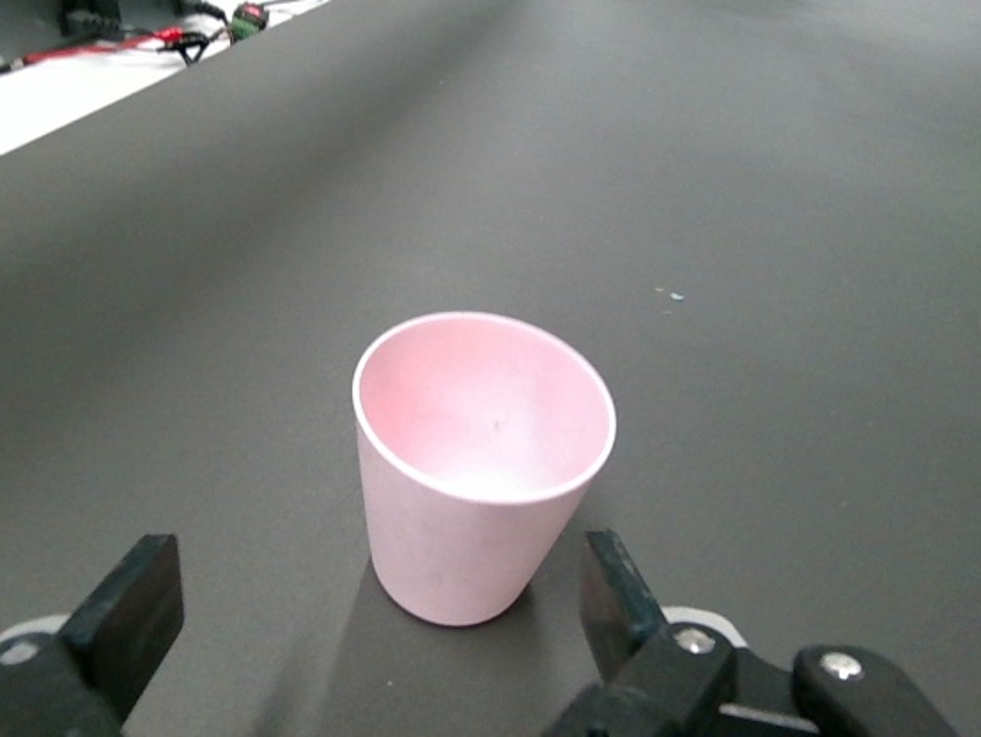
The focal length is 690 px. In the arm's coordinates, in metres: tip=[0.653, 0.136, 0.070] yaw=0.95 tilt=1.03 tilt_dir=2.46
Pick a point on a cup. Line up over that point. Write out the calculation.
Cup: at (478, 454)
Going straight down, the gripper lands at: (374, 706)
Gap right in the picture: about 0.033 m
Gap up in the picture: about 0.071 m
Picture right, in the arm's axes = (cos(yaw), sin(yaw)) = (cos(0.95), sin(0.95)) = (0.582, 0.813)
Picture up, in the arm's axes = (-sin(yaw), cos(yaw)) = (-0.813, 0.582)
Move = gap right * picture right + gap up * picture up = 0.033 * (0.582, 0.813) + 0.071 * (-0.813, 0.582) = (-0.039, 0.068) m
Goal = tip + move = (0.653, 0.136) + (-0.039, 0.068) = (0.614, 0.204) m
Distance to move = sqrt((-0.039)^2 + 0.068^2) = 0.078 m
Already lined up (within 0.02 m)? 0.078 >= 0.02, so no
